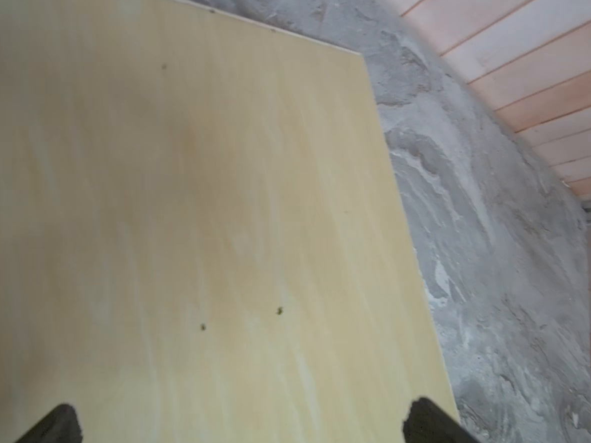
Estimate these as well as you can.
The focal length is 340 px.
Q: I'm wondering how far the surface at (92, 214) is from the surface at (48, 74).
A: 56 millimeters
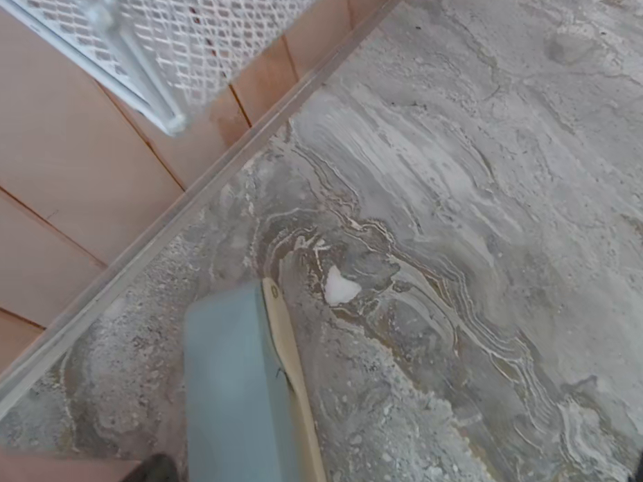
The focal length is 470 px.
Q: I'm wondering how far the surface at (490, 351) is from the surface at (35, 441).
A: 225 millimeters
